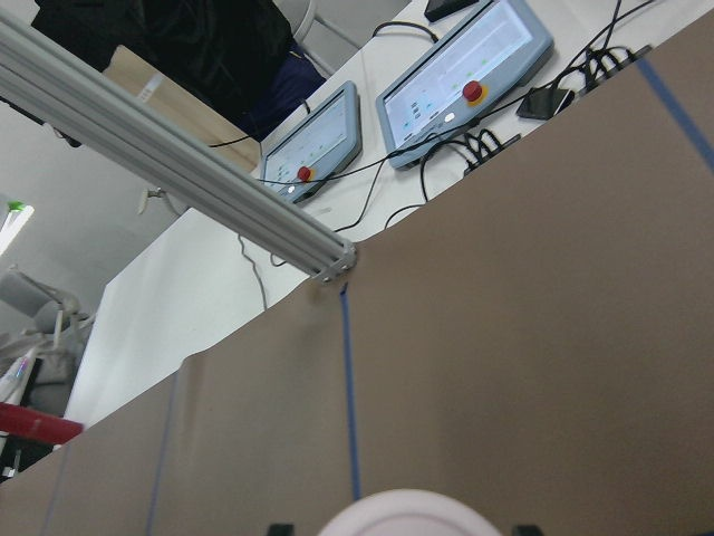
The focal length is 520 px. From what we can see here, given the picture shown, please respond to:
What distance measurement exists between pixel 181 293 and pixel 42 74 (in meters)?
0.904

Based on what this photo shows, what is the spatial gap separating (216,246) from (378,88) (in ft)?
1.797

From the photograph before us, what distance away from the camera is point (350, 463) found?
20.80 inches

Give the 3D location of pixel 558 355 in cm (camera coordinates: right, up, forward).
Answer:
(16.6, -7.4, 42.7)

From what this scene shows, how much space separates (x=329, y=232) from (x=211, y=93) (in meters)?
0.964

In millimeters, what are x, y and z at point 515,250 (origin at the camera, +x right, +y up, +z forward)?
(154, 15, 504)

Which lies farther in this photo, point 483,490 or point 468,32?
point 468,32

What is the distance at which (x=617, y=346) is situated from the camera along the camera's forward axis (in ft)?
1.302

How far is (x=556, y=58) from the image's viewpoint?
28.65 inches

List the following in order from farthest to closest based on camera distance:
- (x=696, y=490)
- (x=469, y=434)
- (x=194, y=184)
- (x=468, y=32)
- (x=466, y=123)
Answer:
1. (x=468, y=32)
2. (x=466, y=123)
3. (x=194, y=184)
4. (x=469, y=434)
5. (x=696, y=490)

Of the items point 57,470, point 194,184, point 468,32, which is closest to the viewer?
point 194,184

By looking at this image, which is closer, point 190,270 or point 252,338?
point 252,338

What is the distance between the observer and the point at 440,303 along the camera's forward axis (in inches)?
21.34

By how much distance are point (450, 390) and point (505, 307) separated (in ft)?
0.307

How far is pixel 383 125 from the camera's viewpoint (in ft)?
2.998

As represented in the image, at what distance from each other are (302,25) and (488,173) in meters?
1.373

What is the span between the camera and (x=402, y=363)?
1.775 ft

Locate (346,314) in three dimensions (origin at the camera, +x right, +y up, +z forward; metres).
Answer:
(-0.015, -0.060, 0.640)

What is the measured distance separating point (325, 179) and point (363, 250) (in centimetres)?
36.7

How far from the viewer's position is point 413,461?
1.570 feet

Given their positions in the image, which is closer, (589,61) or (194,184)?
(194,184)

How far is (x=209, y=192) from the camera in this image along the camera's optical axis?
548 millimetres

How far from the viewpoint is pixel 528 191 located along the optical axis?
0.525 metres
